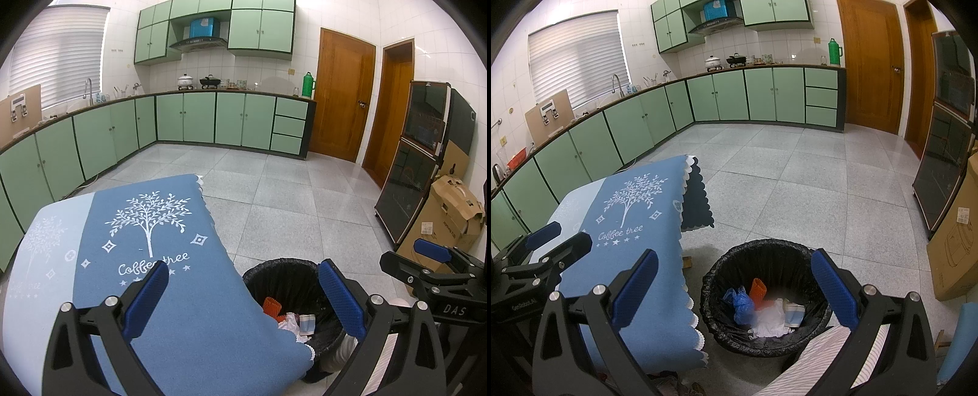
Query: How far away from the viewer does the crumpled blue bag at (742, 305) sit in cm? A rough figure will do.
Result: 51 centimeters
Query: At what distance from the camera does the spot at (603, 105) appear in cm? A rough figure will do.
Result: 145 centimeters
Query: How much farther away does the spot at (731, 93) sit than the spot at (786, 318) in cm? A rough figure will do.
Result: 164 centimeters
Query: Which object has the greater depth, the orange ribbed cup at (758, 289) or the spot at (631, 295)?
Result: The orange ribbed cup at (758, 289)
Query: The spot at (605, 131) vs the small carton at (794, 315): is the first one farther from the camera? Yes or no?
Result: Yes
